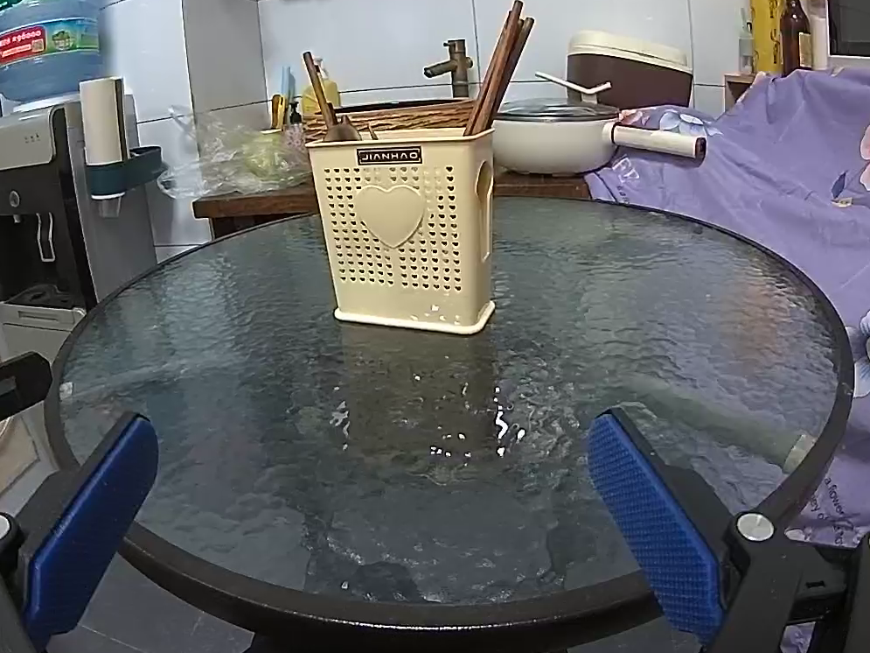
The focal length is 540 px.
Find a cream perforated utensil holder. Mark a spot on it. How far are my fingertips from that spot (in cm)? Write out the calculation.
Where the fingertips would meet: at (373, 406), depth ≈ 12.9 cm
Cream perforated utensil holder: at (407, 200), depth ≈ 40.4 cm
Ahead = object depth − fingertip depth = 40.4 − 12.9 = 27.5 cm
Right of the fingertips ≈ 2.7 cm
Down from the fingertips ≈ -8.0 cm
Distance = √(ahead² + right² + down²) = √(27.5² + 2.7² + (-8.0)²) = 28.8 cm
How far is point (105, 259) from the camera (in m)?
1.040
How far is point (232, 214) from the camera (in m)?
1.093
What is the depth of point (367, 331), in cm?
45.3
